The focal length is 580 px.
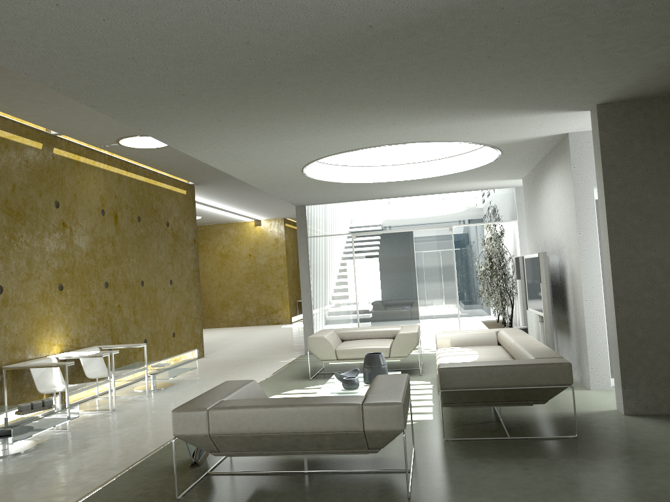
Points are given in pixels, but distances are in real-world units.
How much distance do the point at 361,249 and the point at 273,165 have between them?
3.91m

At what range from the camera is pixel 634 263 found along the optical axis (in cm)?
499

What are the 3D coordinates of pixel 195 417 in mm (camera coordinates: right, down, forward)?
(-876, 1049, 3655)

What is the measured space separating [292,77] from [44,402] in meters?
3.84

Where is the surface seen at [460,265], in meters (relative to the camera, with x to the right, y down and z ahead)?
(3.50, 0.41, 16.14)

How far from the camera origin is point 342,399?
3608 mm

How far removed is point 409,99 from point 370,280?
6.05m

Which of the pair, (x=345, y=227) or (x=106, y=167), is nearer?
(x=106, y=167)

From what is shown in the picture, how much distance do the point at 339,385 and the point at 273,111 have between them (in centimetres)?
298

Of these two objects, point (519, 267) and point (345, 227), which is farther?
point (345, 227)

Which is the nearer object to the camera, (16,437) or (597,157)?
(16,437)

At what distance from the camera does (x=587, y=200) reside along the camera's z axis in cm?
606

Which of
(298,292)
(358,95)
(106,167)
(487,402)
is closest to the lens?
(358,95)

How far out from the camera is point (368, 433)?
3.49 metres

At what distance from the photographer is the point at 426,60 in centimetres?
374

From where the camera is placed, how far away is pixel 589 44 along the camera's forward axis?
3.65 meters

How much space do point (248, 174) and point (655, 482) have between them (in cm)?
539

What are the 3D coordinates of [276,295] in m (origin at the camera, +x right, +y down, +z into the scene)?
(-1.82, 1.39, 18.01)

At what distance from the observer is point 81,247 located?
744 cm

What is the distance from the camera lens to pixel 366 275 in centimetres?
1037

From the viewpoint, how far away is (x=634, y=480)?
3494 mm

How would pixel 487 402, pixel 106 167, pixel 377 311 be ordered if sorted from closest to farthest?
1. pixel 487 402
2. pixel 106 167
3. pixel 377 311

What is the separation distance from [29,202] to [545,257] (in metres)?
5.80
